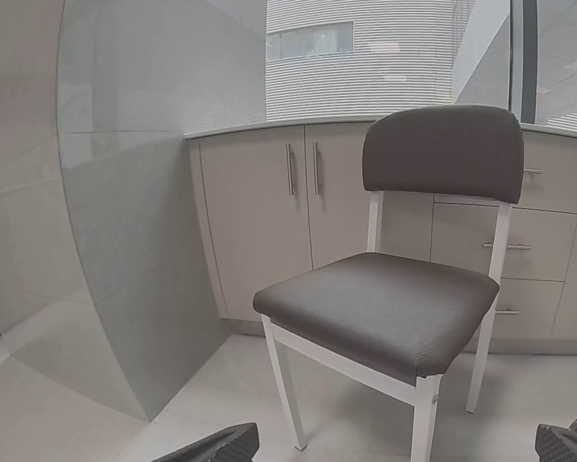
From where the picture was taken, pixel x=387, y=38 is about 117.4 cm away.
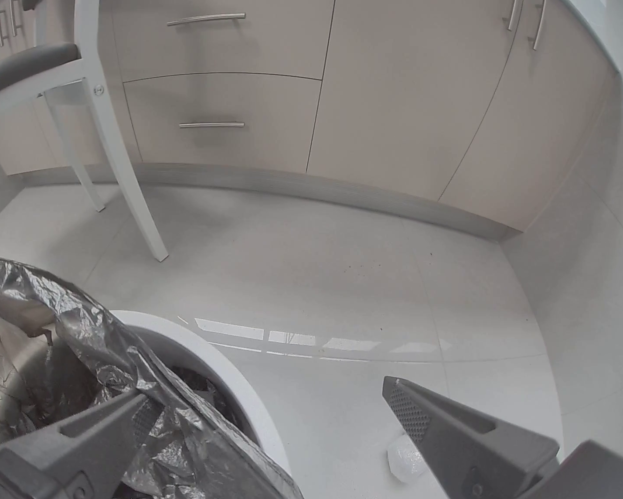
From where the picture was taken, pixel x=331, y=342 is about 39.7 cm away.
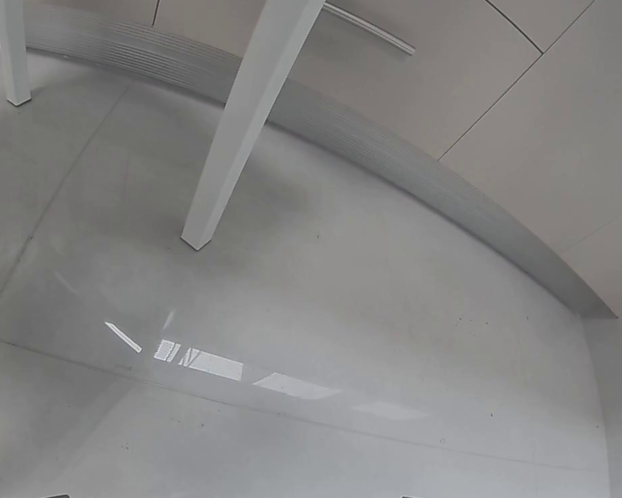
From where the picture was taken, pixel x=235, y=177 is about 31.2 cm away.
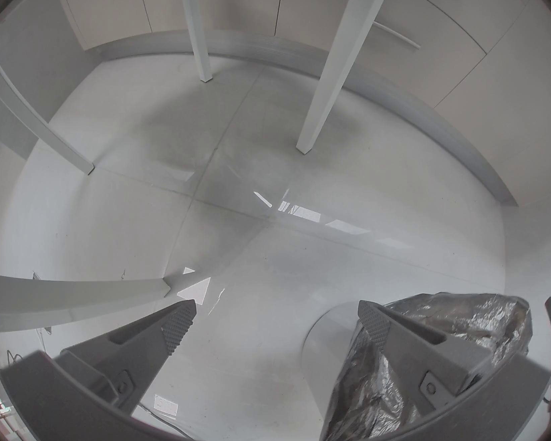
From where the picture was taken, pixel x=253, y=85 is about 37.2 cm away.
